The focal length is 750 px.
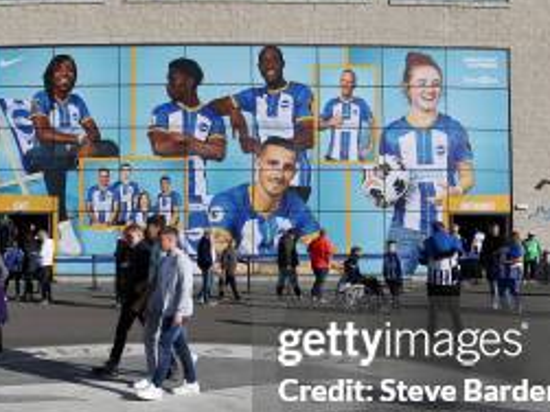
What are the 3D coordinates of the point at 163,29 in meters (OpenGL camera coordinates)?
(-3.80, 5.97, -25.10)

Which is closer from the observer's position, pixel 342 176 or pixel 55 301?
pixel 55 301

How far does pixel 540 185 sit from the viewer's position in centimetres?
2770

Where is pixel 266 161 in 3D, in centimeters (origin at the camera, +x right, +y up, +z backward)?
(-37, 151, -2548)

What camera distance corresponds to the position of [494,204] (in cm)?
2741

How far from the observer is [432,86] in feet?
88.4

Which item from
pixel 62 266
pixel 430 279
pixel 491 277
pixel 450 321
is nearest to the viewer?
pixel 450 321

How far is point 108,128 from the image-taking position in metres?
24.7

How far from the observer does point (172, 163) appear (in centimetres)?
2490

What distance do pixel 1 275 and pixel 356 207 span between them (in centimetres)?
1757

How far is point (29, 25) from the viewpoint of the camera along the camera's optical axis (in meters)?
24.6

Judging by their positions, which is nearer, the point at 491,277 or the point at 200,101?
the point at 491,277

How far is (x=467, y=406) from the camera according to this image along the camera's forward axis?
7.19 meters

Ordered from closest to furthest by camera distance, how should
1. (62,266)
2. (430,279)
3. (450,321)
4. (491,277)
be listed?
(450,321), (430,279), (491,277), (62,266)

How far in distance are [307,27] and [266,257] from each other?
790 centimetres

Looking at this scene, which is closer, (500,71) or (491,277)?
(491,277)

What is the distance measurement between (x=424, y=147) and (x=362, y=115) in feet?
7.90

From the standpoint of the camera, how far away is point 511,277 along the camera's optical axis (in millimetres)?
16036

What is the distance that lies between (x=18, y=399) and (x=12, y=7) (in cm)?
2071

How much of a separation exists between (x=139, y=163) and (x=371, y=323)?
1855 centimetres

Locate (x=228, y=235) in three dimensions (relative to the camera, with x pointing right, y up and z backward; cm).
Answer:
(-157, -98, -2492)

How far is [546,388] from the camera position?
7409mm

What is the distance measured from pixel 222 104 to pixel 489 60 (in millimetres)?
9402
